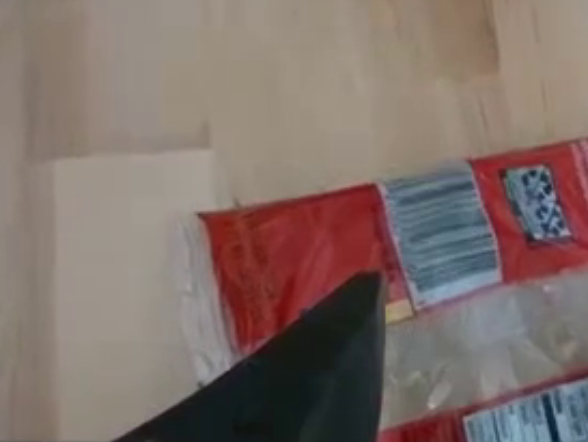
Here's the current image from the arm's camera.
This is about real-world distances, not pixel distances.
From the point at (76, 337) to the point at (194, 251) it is 3cm.
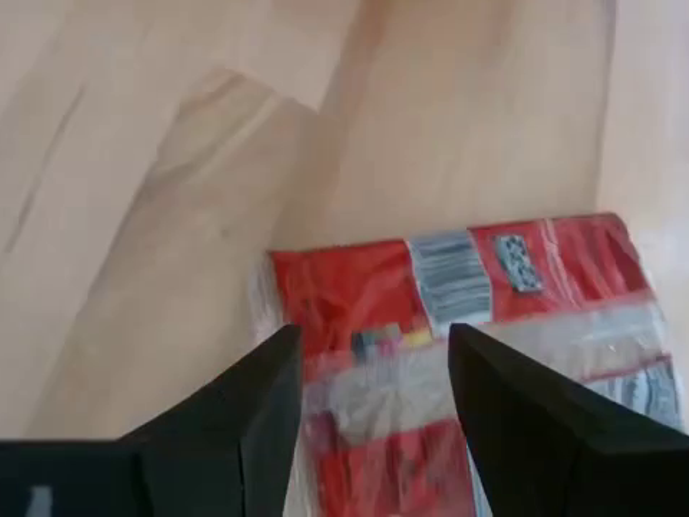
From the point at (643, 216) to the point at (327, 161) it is 16cm.
